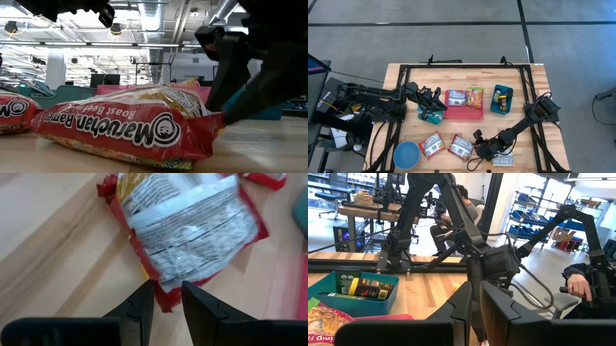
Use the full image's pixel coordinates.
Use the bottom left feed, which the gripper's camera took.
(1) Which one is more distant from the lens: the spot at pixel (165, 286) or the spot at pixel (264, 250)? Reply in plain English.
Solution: The spot at pixel (264, 250) is further away.
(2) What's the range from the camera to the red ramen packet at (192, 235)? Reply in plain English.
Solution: Looks like 10.5 centimetres.
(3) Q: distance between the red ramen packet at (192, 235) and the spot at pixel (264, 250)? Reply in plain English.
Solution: I get 14.4 centimetres.
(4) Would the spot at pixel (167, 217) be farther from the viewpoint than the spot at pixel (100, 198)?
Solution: no
